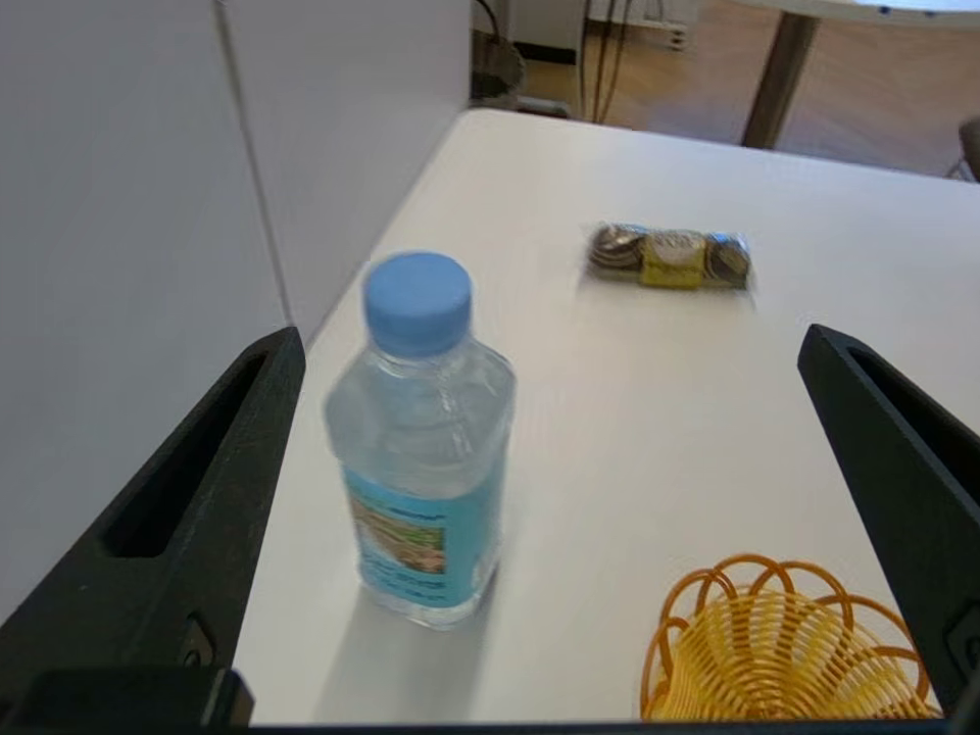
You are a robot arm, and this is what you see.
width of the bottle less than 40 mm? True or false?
False

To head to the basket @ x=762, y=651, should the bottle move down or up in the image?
Down

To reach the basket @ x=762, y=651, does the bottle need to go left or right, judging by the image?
Right

